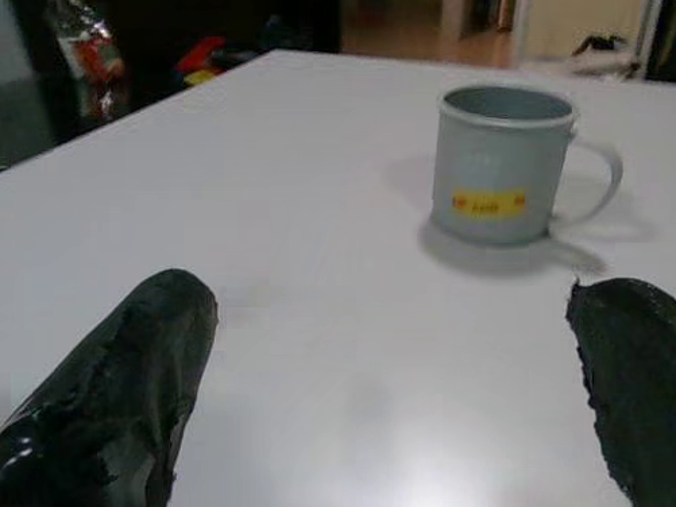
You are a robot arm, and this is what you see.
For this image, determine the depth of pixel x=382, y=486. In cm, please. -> 19.9cm
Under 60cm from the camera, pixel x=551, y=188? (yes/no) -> yes
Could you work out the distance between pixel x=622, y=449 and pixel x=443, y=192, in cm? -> 26.2cm
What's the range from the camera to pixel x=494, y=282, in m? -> 0.301m
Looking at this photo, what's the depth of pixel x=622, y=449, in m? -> 0.082m
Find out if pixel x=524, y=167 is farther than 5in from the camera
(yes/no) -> yes
